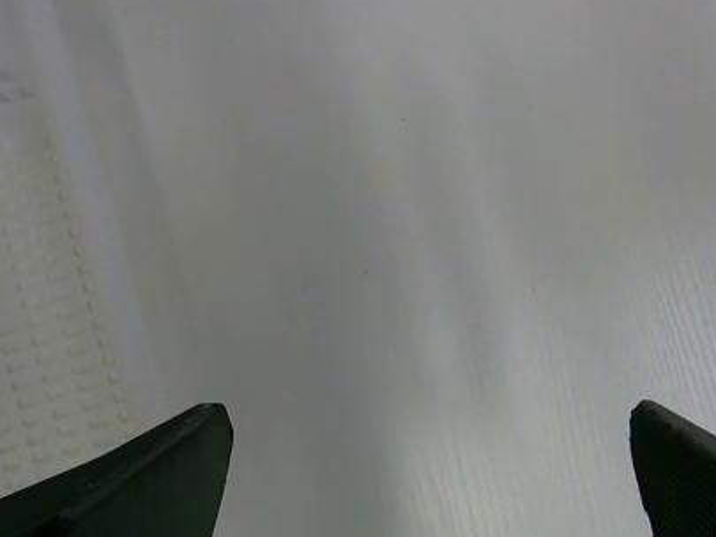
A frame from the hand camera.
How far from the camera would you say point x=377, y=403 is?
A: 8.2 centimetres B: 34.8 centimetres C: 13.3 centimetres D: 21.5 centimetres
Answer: B: 34.8 centimetres
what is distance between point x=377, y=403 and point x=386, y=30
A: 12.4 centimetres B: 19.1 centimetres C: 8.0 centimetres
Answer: B: 19.1 centimetres
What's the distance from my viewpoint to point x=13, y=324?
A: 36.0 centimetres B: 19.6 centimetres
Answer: A: 36.0 centimetres
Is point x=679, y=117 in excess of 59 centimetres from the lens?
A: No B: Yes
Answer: A: No
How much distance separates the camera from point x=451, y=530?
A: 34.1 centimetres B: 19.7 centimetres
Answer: A: 34.1 centimetres
